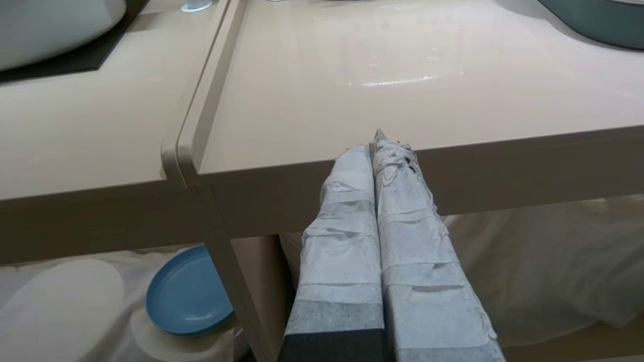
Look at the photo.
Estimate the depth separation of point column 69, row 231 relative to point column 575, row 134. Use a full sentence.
With point column 575, row 134 set to zero depth, point column 69, row 231 sits at 7.0 centimetres.
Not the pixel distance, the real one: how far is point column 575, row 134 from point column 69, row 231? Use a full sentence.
The actual distance between point column 575, row 134 and point column 69, row 231 is close to 51.4 centimetres.
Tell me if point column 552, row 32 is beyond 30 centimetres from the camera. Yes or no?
Yes
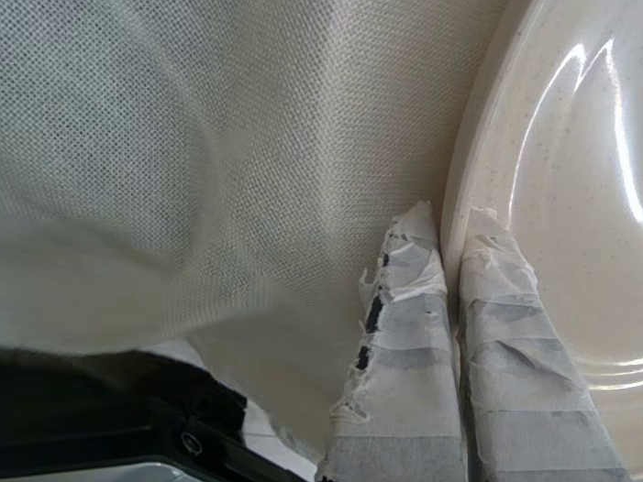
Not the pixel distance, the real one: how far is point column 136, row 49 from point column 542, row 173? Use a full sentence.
The actual distance between point column 136, row 49 and point column 542, row 173 is close to 9.9 centimetres.
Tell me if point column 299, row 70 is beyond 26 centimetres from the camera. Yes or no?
No
